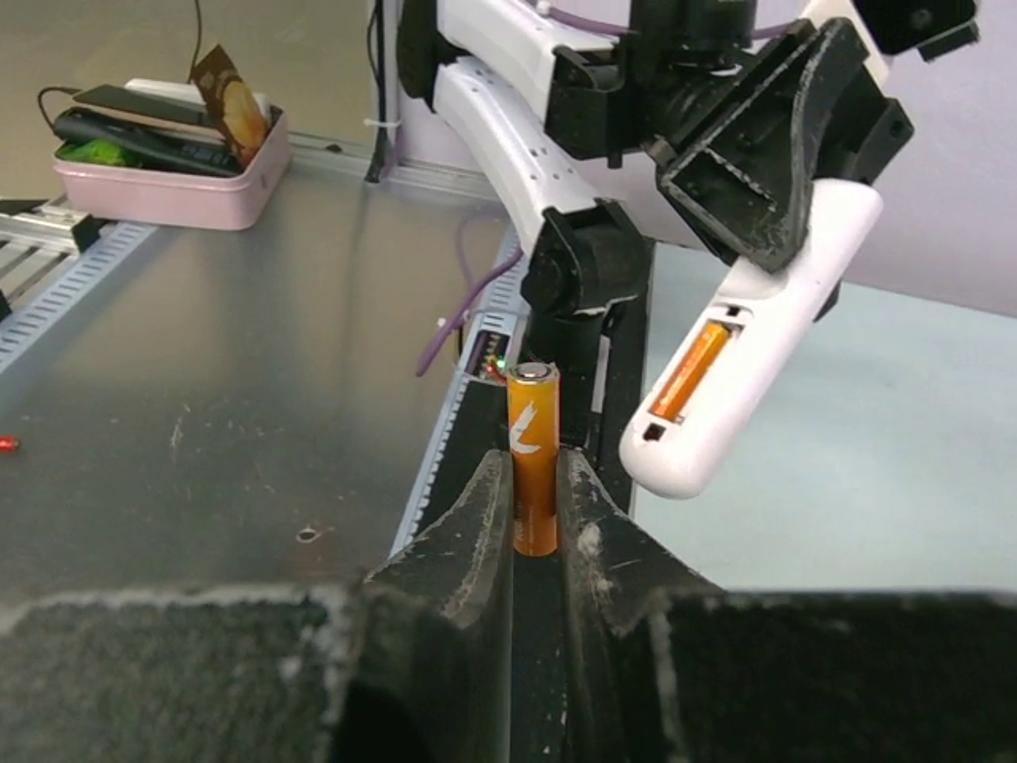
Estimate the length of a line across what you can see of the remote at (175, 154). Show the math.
Physical span ≈ 18.5 cm
Opposite edges: (55, 122), (242, 172)
Span in pixels = √((242 − 55)² + (172 − 122)²) = 194 px
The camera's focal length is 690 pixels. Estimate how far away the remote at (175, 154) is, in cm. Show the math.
Distance = focal length × physical span / span in pixels = 690 × 18.5 / 194 = 65.8 cm
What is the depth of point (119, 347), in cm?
55.6
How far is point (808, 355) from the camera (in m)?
0.674
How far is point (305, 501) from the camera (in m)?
0.475
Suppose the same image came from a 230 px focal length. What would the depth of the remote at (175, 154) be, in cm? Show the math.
Distance = focal length × physical span / span in pixels = 230 × 18.5 / 194 = 21.9 cm
